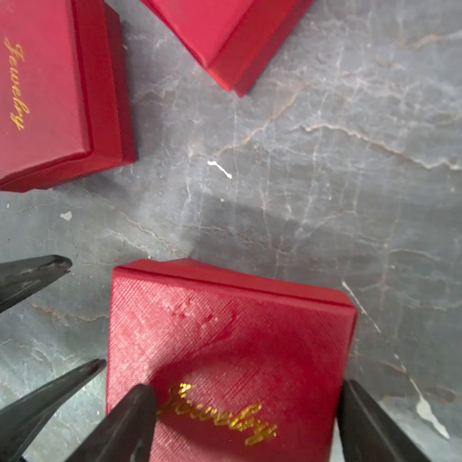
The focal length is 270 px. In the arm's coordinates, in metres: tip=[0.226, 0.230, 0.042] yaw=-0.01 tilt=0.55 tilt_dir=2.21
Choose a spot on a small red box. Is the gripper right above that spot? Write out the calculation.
Small red box: pixel (45, 52)
Going straight down, the gripper lands at: (247, 394)
Gap right in the image: about -0.102 m
Gap up in the image: about 0.131 m
Image right, in the arm's axes = (cos(yaw), sin(yaw)) = (cos(-0.01), sin(-0.01)) = (1.000, -0.010)
Image up, in the arm's axes = (-sin(yaw), cos(yaw)) = (0.010, 1.000)
Move = gap right * image right + gap up * image up = -0.102 * (1.000, -0.010) + 0.131 * (0.010, 1.000) = (-0.101, 0.132) m
Target = tip + move = (0.226, 0.230) + (-0.101, 0.132) = (0.125, 0.362) m
Length of the move = sqrt((-0.101)^2 + 0.132^2) = 0.166 m
Lined up (within 0.02 m)? 0.166 >= 0.02, so no
